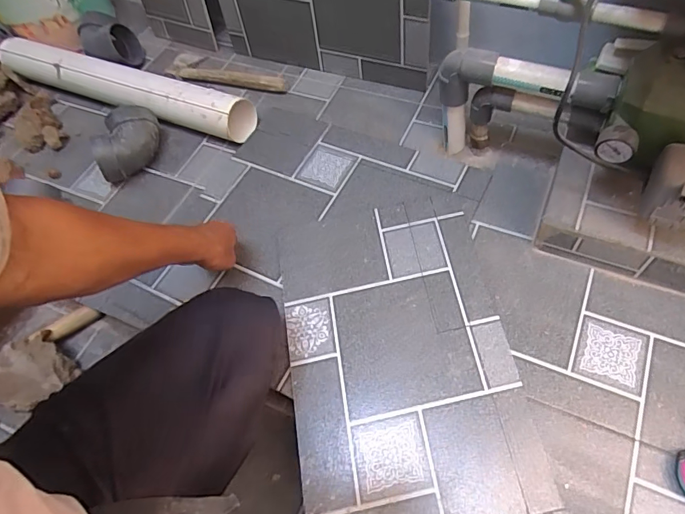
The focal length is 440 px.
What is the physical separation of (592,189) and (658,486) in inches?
16.24

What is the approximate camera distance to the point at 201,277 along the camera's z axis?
2.569 ft

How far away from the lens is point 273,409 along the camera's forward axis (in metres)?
0.747

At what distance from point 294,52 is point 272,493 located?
2.872 feet

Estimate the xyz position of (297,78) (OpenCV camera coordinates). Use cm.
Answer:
(-9.8, -41.4, 101.6)

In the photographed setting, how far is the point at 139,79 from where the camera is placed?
96.4 centimetres

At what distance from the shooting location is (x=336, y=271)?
0.728 metres

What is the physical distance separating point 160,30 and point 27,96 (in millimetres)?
345

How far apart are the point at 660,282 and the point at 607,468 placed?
0.933 feet

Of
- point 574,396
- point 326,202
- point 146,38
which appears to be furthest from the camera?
point 146,38

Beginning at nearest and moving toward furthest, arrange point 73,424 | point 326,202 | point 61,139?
point 73,424 → point 326,202 → point 61,139

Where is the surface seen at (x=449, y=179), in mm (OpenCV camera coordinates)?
(198, -143, 771)

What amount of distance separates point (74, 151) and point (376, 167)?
0.688 m

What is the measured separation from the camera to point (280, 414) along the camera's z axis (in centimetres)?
74.4

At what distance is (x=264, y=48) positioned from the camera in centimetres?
103.2

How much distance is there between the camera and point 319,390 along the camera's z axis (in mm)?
642

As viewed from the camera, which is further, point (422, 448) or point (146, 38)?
point (146, 38)

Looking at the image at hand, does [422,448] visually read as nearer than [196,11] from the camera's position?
Yes

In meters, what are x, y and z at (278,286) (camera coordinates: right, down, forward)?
(-0.101, 0.049, 0.747)

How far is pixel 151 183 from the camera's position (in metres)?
0.945

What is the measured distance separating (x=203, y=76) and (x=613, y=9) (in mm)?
879

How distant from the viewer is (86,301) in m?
0.804

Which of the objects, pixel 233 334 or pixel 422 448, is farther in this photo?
pixel 422 448
